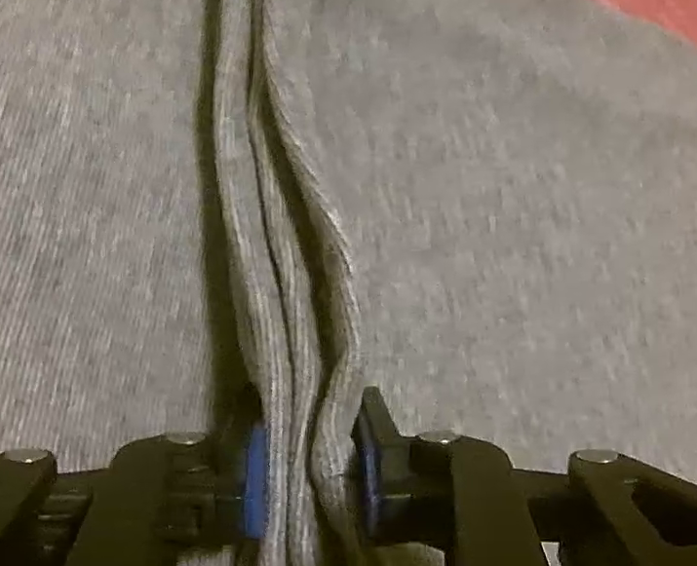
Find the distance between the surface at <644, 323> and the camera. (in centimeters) approximately 22.9 cm
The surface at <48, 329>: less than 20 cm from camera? yes
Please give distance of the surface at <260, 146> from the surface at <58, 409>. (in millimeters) approximately 78 mm
